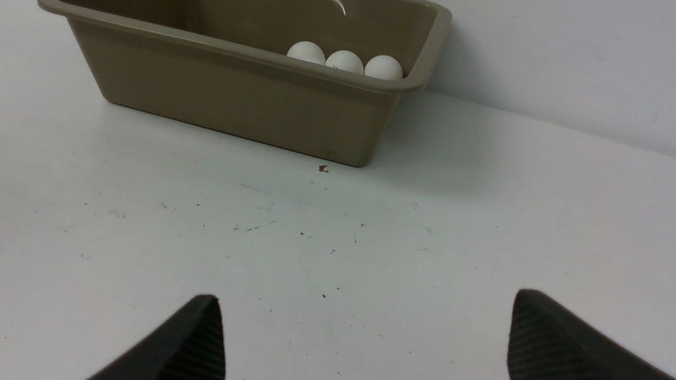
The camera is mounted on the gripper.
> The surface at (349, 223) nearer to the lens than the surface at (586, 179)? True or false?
True.
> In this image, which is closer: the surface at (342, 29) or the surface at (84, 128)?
The surface at (84, 128).
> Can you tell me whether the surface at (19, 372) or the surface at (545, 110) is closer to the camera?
The surface at (19, 372).
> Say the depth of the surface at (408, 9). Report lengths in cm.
Approx. 53.3 cm.
